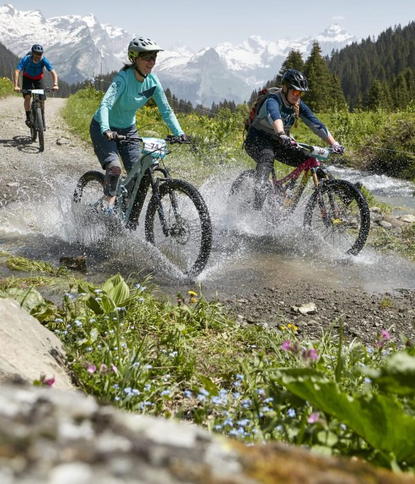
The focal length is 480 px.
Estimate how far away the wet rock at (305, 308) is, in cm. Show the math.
Edges: (291, 309), (316, 306)
Physical size ≈ 23.9 cm
Size in pixels = √((316 - 291)² + (309 - 306)²) = 25 px
Depth = focal length × physical size / size in pixels = 480 × 23.9 / 25 = 458.9 cm
